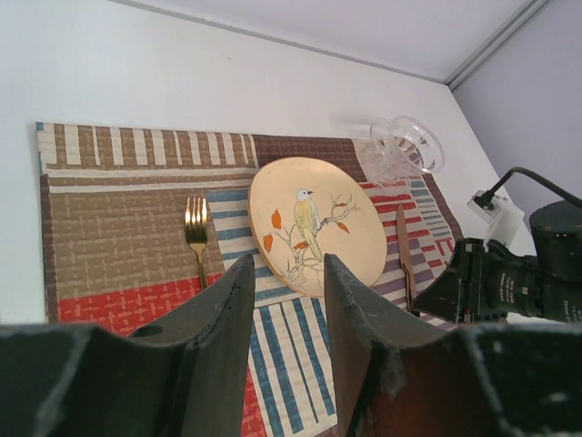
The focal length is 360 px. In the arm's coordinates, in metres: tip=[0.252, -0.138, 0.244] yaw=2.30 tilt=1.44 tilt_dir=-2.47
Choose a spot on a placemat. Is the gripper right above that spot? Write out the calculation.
Placemat: pixel (115, 184)
Spot straight below the gripper: (182, 358)
Offset right in the picture ≈ -0.097 m
Offset up in the picture ≈ 0.169 m
Picture right, in the arm's axes = (cos(yaw), sin(yaw)) = (cos(2.30), sin(2.30)) = (-0.666, 0.746)
Picture up, in the arm's axes = (-sin(yaw), cos(yaw)) = (-0.746, -0.666)
Move = offset right × picture right + offset up × picture up = -0.097 × (-0.666, 0.746) + 0.169 × (-0.746, -0.666) = (-0.061, -0.185) m
New position = tip + move = (0.252, -0.138) + (-0.061, -0.185) = (0.191, -0.323) m
Length of the move = √((-0.061)² + (-0.185)²) = 0.195 m
Lined up (within 0.02 m)? 0.195 ≥ 0.02, so no
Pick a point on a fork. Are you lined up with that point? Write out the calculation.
Fork: pixel (196, 225)
Spot straight below the gripper: (182, 358)
Offset right in the picture ≈ -0.006 m, ignoring height (the point only appears right of the landing spot because of the viewpoint)
Offset up in the picture ≈ 0.139 m
Picture right, in the arm's axes = (cos(yaw), sin(yaw)) = (cos(2.30), sin(2.30)) = (-0.666, 0.746)
Picture up, in the arm's axes = (-sin(yaw), cos(yaw)) = (-0.746, -0.666)
Move = offset right × picture right + offset up × picture up = -0.006 × (-0.666, 0.746) + 0.139 × (-0.746, -0.666) = (-0.100, -0.097) m
New position = tip + move = (0.252, -0.138) + (-0.100, -0.097) = (0.152, -0.235) m
Length of the move = √((-0.100)² + (-0.097)²) = 0.139 m
Lined up (within 0.02 m)? 0.139 ≥ 0.02, so no
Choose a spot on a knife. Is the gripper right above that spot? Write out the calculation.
Knife: pixel (401, 220)
Spot straight below the gripper: (182, 358)
Offset right in the picture ≈ 0.304 m
Offset up in the picture ≈ 0.228 m
Picture right, in the arm's axes = (cos(yaw), sin(yaw)) = (cos(2.30), sin(2.30)) = (-0.666, 0.746)
Picture up, in the arm's axes = (-sin(yaw), cos(yaw)) = (-0.746, -0.666)
Move = offset right × picture right + offset up × picture up = 0.304 × (-0.666, 0.746) + 0.228 × (-0.746, -0.666) = (-0.373, 0.075) m
New position = tip + move = (0.252, -0.138) + (-0.373, 0.075) = (-0.121, -0.063) m
Length of the move = √((-0.373)² + 0.075²) = 0.380 m
Lined up (within 0.02 m)? 0.380 ≥ 0.02, so no
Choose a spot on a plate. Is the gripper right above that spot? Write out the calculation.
Plate: pixel (310, 211)
Spot straight below the gripper: (182, 358)
Offset right in the picture ≈ 0.136 m
Offset up in the picture ≈ 0.195 m
Picture right, in the arm's axes = (cos(yaw), sin(yaw)) = (cos(2.30), sin(2.30)) = (-0.666, 0.746)
Picture up, in the arm's axes = (-sin(yaw), cos(yaw)) = (-0.746, -0.666)
Move = offset right × picture right + offset up × picture up = 0.136 × (-0.666, 0.746) + 0.195 × (-0.746, -0.666) = (-0.236, -0.028) m
New position = tip + move = (0.252, -0.138) + (-0.236, -0.028) = (0.016, -0.166) m
Length of the move = √((-0.236)² + (-0.028)²) = 0.238 m
Lined up (within 0.02 m)? 0.238 ≥ 0.02, so no
